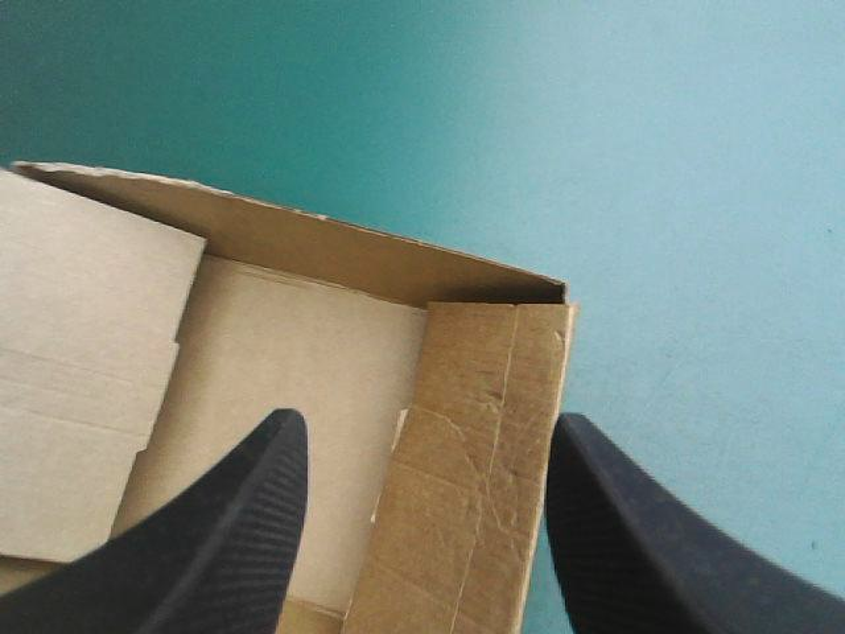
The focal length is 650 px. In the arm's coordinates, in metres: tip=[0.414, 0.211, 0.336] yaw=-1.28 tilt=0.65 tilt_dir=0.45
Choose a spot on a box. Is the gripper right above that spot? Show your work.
Box: pixel (417, 353)
Where the gripper would land: (471, 469)
Error right in the image: about -0.027 m
Error up in the image: about 0.057 m
Image right, in the arm's axes = (cos(yaw), sin(yaw)) = (cos(-1.28), sin(-1.28)) = (0.287, -0.958)
Image up, in the arm's axes = (-sin(yaw), cos(yaw)) = (0.958, 0.287)
Move = error right * image right + error up * image up = -0.027 * (0.287, -0.958) + 0.057 * (0.958, 0.287) = (0.047, 0.042) m
Target = tip + move = (0.414, 0.211) + (0.047, 0.042) = (0.461, 0.253) m
Length of the move = sqrt(0.047^2 + 0.042^2) = 0.063 m
Lined up (within 0.02 m)? 0.063 >= 0.02, so no
